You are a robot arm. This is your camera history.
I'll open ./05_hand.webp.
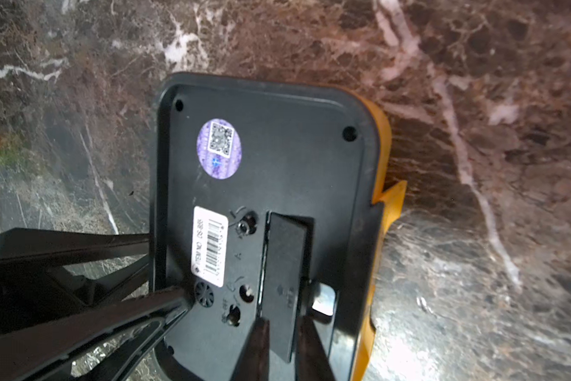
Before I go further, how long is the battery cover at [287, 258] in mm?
53 millimeters
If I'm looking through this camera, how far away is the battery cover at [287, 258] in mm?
108 millimeters
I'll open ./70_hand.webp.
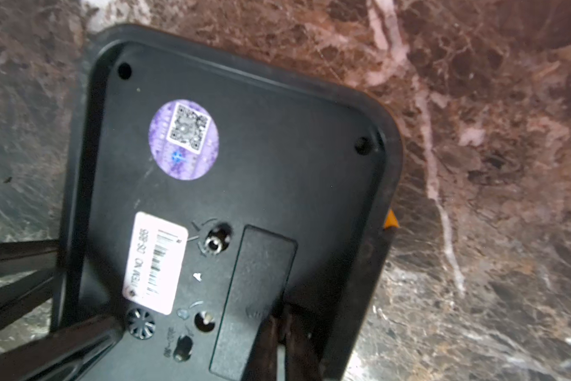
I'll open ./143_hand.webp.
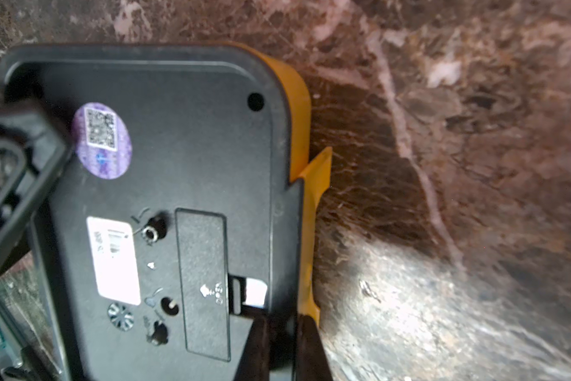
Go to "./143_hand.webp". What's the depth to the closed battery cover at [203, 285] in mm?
101 millimeters
